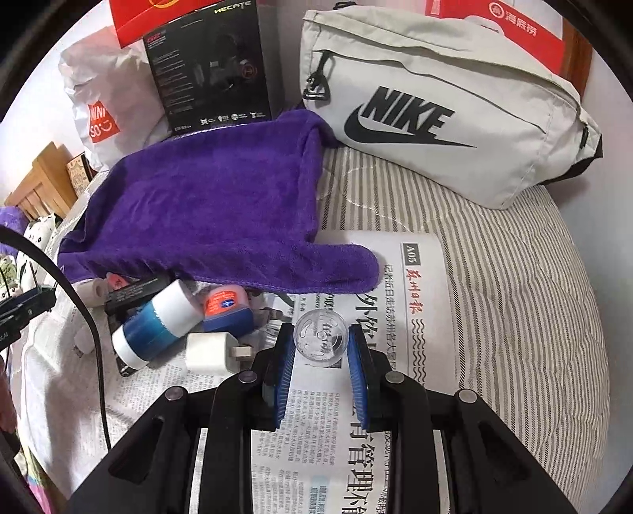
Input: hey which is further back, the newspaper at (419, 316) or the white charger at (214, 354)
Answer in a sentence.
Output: Between the white charger at (214, 354) and the newspaper at (419, 316), the one that lies farther from the camera is the newspaper.
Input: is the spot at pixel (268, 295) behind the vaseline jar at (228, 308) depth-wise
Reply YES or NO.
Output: YES
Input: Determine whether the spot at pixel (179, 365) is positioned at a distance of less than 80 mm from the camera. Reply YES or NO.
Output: NO
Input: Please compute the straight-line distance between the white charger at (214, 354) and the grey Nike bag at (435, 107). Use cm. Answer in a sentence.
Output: Taking depth into account, the white charger at (214, 354) and the grey Nike bag at (435, 107) are 27.6 cm apart.
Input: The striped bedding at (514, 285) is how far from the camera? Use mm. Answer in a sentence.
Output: Seen from the camera, the striped bedding at (514, 285) lies at a depth of 175 mm.
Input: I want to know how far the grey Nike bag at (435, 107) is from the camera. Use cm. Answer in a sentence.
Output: The z-distance from the camera to the grey Nike bag at (435, 107) is 17.8 cm.
